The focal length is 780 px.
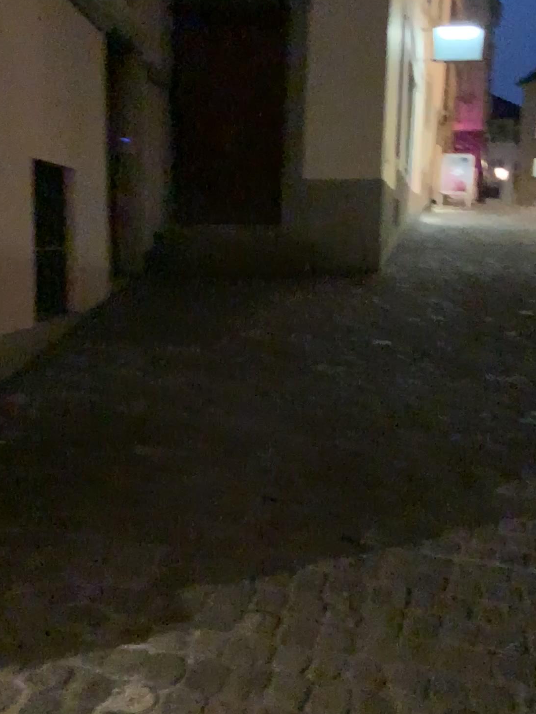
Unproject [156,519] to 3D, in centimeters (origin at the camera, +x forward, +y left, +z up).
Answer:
(262, 37, -54)

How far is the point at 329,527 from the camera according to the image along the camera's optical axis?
2581 mm

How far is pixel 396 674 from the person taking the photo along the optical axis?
1904 mm

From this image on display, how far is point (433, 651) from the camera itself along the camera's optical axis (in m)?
1.98

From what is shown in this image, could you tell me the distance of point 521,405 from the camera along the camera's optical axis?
3.68 metres

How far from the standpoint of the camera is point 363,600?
2.18 metres

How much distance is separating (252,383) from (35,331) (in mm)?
1587

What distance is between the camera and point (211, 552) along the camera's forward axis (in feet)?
7.96

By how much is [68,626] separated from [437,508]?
1.29 metres

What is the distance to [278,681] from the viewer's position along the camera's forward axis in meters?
1.89

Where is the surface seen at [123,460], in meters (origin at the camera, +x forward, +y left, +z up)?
(3.06, 0.56, -0.40)

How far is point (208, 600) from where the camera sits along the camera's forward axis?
218cm

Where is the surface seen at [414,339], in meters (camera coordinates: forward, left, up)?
(4.80, -0.90, 0.11)

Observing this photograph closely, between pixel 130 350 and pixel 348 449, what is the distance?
1.77 m

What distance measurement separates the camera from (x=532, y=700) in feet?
5.99

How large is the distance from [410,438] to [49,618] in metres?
1.72
